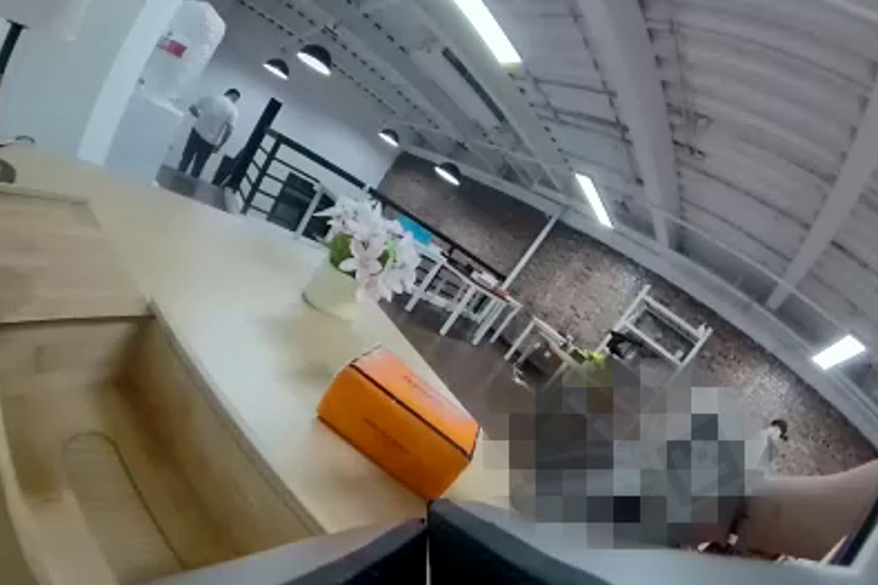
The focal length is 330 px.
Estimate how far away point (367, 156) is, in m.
4.81
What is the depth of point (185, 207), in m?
0.56
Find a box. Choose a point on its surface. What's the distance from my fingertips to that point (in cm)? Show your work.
Where the fingertips would meet: at (448, 496), depth: about 11.0 cm
Box: at (401, 425), depth: about 31.7 cm
Forward = object depth - fingertip depth = 31.7 - 11.0 = 20.7 cm
Right of the fingertips: about -3.2 cm
Down from the fingertips: about 2.8 cm
Straight-line distance = sqrt(forward^2 + right^2 + down^2) = sqrt(20.7^2 + (-3.2)^2 + 2.8^2) = 21.1 cm
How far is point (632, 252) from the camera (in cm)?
410.2
